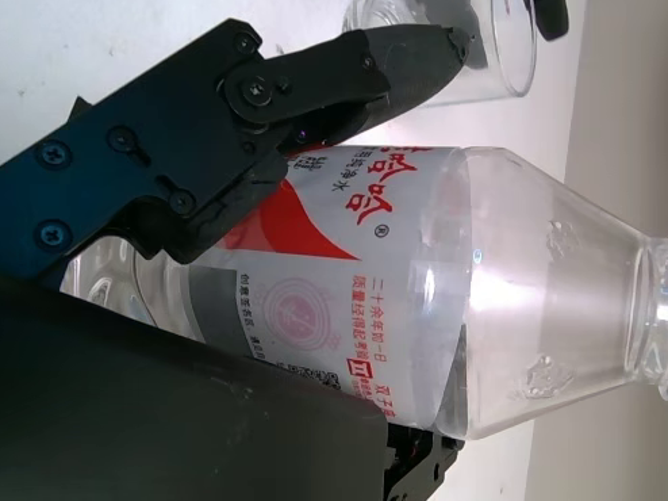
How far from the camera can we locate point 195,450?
0.204 ft

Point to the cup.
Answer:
[505, 25]

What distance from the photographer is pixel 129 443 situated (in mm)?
57

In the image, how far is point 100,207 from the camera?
0.230 ft

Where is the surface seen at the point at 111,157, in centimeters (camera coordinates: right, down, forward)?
(-2.9, -1.2, 7.2)

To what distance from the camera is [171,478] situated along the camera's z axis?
0.197 ft

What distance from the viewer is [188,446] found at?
0.062 metres

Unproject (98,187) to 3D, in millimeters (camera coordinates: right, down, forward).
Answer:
(-31, -8, 70)

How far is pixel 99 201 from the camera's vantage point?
0.230 ft

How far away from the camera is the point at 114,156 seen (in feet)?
0.236

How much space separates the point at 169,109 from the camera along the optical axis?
0.077 metres
